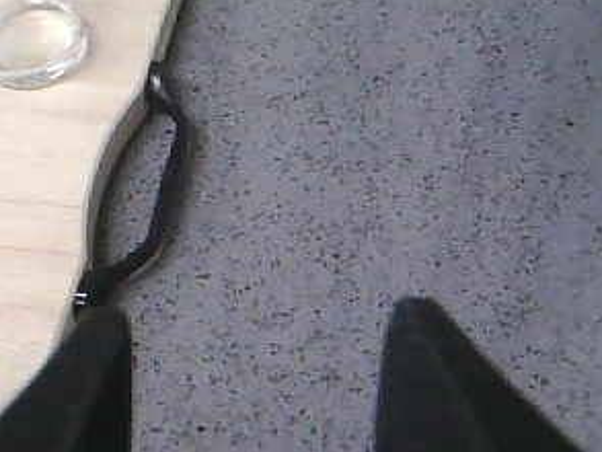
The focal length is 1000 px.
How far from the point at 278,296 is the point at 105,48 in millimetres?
127

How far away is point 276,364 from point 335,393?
2.2cm

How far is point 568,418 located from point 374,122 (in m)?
0.13

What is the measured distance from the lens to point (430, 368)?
98 millimetres

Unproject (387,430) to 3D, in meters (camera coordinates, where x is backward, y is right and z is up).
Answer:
(-0.111, 0.009, -0.022)

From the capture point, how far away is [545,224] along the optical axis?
14.37 inches

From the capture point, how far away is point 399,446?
0.11 metres

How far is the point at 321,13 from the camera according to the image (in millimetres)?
431

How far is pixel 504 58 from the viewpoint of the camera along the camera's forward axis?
1.355 feet

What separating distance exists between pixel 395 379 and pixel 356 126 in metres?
0.29

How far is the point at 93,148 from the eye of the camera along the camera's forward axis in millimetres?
366

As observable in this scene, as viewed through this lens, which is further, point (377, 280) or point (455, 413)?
point (377, 280)

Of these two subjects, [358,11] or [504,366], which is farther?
[358,11]

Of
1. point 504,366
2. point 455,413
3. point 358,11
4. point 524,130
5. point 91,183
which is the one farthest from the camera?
point 358,11

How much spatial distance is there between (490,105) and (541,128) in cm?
2.2

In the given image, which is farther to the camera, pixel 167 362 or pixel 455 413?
pixel 167 362

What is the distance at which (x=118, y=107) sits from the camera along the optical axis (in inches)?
14.86

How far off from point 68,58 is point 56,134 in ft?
0.12

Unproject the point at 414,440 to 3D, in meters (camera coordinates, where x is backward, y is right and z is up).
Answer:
(-0.099, 0.011, -0.020)

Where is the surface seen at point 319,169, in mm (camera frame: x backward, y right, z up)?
(-382, 7, 21)

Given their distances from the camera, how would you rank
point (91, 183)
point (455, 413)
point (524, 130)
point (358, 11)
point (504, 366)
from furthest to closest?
1. point (358, 11)
2. point (524, 130)
3. point (91, 183)
4. point (504, 366)
5. point (455, 413)

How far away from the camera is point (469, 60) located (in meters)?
0.41

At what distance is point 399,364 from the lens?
105 mm
